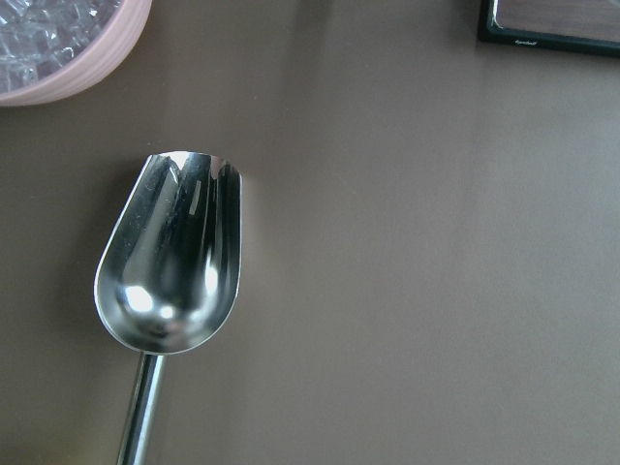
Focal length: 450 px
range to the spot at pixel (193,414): 14 inches
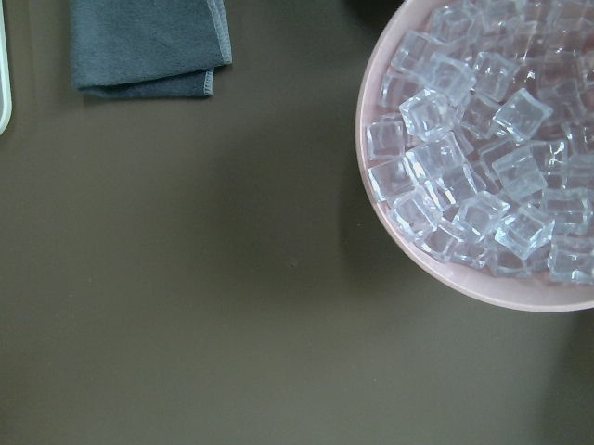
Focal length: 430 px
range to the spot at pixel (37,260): 15 inches
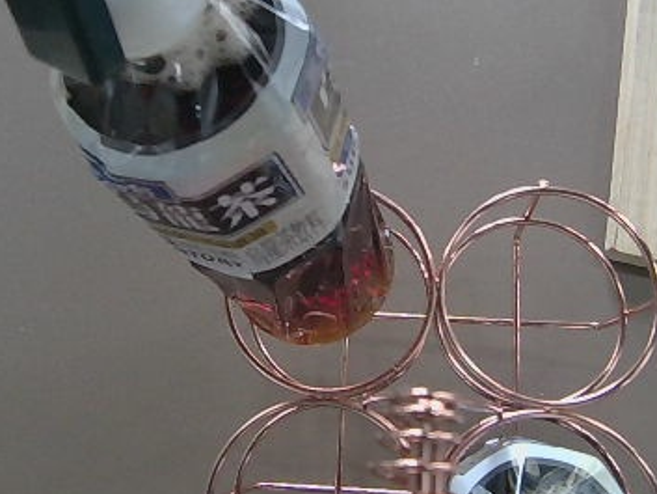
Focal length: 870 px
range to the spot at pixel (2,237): 19 inches
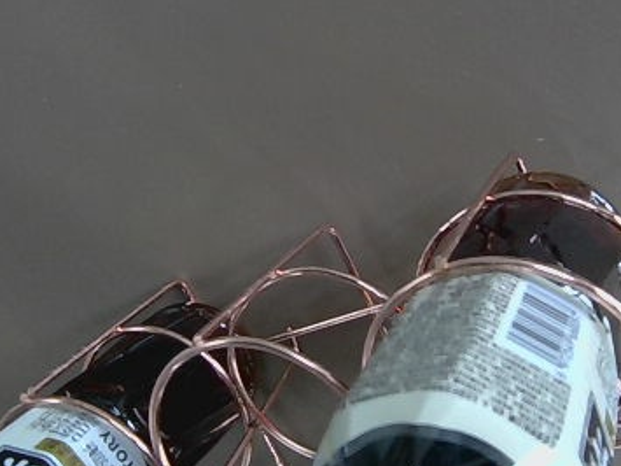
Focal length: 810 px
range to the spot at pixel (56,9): 14 inches
